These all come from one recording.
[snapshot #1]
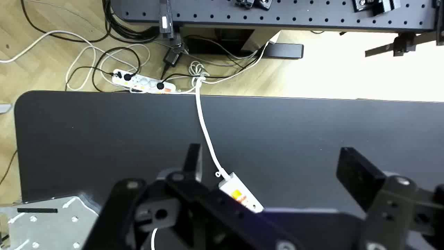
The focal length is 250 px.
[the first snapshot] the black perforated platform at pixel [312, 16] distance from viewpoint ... 584 mm
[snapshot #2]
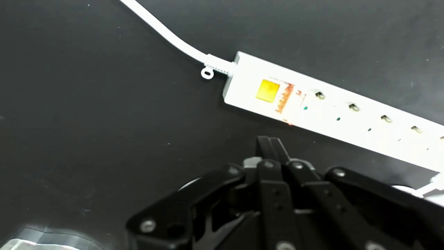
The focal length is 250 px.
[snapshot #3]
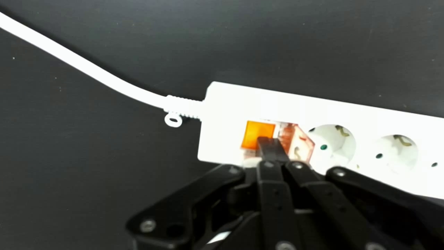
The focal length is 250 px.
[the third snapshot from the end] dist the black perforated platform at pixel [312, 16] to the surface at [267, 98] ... 213 mm
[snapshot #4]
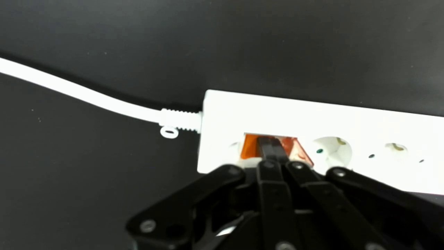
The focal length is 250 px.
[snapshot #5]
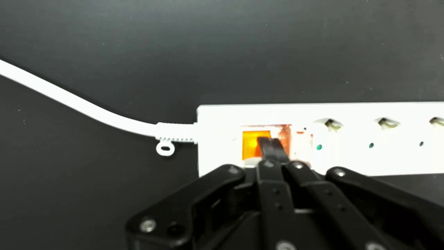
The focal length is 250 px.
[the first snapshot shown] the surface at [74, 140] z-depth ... 621 mm
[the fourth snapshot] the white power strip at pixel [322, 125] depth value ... 181 mm
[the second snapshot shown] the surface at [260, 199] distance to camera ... 96 mm
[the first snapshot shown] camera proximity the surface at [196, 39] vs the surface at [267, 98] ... The surface at [267, 98]
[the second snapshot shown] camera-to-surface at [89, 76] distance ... 281 mm
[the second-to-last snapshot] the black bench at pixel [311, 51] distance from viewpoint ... 180 mm
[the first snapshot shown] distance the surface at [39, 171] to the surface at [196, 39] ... 1042 mm
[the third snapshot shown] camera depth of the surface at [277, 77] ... 197 mm
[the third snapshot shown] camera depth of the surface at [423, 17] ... 176 mm
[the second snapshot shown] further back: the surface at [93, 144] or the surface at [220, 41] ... The surface at [93, 144]
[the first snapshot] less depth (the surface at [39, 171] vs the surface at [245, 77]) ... The surface at [39, 171]
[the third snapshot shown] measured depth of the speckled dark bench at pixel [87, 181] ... 245 mm
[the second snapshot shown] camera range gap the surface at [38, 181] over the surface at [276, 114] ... 62 mm
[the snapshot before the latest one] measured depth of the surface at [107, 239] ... 289 mm
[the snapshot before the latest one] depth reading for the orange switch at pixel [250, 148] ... 183 mm
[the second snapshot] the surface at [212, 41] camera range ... 272 mm
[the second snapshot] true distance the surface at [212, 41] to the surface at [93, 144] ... 193 mm
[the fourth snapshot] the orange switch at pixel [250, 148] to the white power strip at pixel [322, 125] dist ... 54 mm
